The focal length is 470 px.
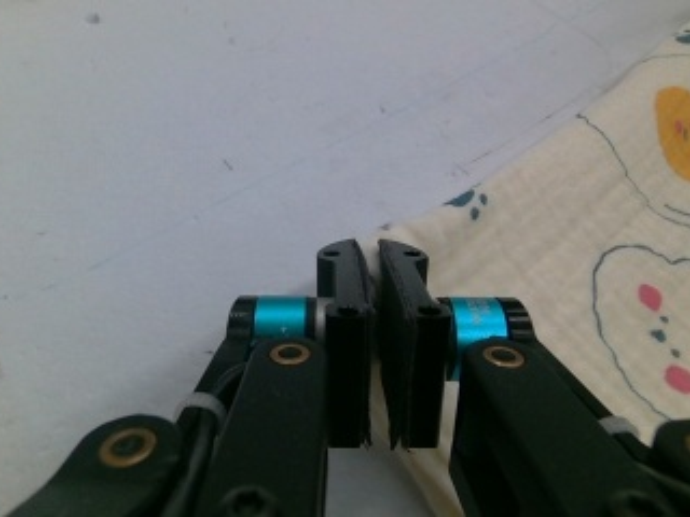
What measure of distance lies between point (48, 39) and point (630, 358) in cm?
22.7

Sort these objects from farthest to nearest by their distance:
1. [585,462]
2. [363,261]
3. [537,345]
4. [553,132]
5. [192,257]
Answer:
[553,132] > [192,257] > [363,261] > [537,345] > [585,462]

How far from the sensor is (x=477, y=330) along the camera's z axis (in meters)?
0.081

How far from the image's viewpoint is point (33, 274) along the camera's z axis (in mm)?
123

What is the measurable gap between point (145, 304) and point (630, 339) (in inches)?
5.06

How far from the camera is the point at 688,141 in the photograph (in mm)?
189

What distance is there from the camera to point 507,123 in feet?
0.618

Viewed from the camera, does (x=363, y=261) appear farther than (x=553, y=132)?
No

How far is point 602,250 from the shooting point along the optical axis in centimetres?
15.0

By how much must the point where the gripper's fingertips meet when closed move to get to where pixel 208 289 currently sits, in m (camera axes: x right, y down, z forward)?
(-0.042, 0.001, 0.015)

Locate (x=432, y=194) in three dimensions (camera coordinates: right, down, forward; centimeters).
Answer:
(2.9, -2.2, 16.1)

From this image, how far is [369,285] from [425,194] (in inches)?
2.92

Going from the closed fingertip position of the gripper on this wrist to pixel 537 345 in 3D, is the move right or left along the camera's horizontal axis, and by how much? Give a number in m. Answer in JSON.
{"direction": "right", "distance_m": 0.028}

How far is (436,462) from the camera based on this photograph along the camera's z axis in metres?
0.090

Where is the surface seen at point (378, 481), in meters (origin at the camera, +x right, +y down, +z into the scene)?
(0.007, 0.049, 0.102)

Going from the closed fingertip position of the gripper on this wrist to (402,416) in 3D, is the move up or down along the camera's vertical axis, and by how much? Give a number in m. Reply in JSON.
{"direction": "down", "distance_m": 0.020}

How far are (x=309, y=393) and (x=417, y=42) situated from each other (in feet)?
0.635

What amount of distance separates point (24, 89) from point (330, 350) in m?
0.160

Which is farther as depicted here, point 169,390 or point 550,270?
point 550,270

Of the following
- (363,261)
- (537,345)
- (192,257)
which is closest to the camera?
(537,345)

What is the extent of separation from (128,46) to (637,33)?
24.5 centimetres

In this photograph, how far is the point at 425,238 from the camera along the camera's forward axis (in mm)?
133

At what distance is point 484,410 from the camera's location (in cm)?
6.5

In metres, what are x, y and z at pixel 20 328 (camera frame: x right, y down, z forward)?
(-0.083, 0.018, 0.115)

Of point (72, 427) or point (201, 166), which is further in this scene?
point (201, 166)

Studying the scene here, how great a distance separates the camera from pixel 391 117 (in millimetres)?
181

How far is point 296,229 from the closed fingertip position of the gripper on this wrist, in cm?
4.0
